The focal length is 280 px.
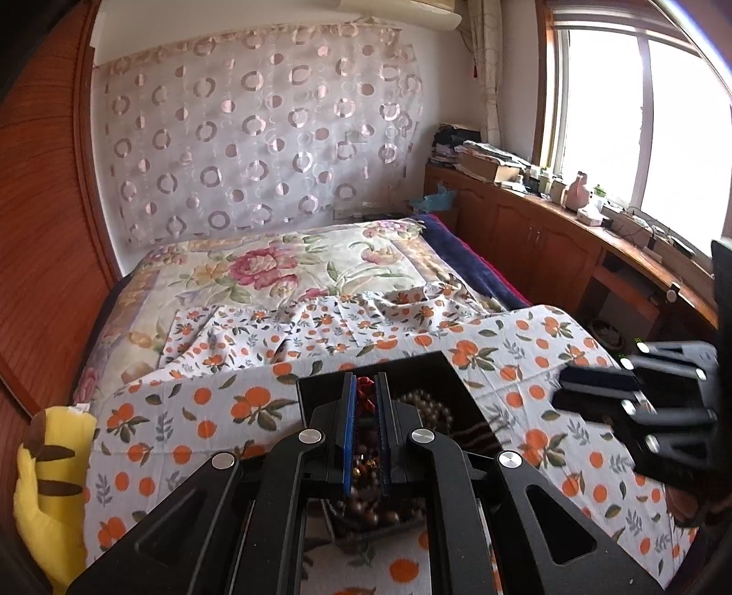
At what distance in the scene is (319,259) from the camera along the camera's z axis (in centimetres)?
105.4

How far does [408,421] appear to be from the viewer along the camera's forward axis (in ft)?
0.30

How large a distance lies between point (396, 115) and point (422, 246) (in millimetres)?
1222

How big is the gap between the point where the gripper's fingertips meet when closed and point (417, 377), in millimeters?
122

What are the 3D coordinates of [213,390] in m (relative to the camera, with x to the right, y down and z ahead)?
(-0.160, 0.083, 0.258)

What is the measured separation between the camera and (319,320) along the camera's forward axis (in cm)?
76.4

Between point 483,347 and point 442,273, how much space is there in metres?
0.71

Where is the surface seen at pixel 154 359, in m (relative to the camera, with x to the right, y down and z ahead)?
(-0.543, 0.122, 0.569)

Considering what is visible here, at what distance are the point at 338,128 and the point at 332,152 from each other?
0.18 meters

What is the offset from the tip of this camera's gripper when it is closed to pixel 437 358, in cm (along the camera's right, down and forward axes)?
(6.2, 0.5, 10.6)

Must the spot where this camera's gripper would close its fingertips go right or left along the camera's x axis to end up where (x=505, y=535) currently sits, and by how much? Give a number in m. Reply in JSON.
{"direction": "right", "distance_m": 0.034}

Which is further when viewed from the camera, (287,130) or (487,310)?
(287,130)

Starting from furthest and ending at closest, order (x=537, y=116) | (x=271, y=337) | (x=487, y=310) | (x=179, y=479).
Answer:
1. (x=537, y=116)
2. (x=487, y=310)
3. (x=271, y=337)
4. (x=179, y=479)

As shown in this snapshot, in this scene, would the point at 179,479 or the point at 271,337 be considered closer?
the point at 179,479

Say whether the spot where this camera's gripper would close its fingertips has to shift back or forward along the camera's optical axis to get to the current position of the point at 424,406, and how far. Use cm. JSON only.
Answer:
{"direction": "forward", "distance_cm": 9.4}

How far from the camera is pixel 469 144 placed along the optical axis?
1.50 m

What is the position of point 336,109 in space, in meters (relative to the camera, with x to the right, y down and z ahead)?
(-0.199, -1.364, 1.534)

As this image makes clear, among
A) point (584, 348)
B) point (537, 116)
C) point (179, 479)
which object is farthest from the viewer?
point (537, 116)

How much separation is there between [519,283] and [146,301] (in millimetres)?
1773

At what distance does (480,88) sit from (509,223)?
1.17 metres

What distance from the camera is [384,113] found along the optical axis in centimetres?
162.9

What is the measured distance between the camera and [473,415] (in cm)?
19.4

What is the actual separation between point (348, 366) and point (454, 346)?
129 millimetres

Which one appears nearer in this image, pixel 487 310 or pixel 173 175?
pixel 487 310

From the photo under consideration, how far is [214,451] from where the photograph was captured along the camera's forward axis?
20.4cm

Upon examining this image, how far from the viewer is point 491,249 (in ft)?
5.25

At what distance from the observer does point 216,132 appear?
1.35m
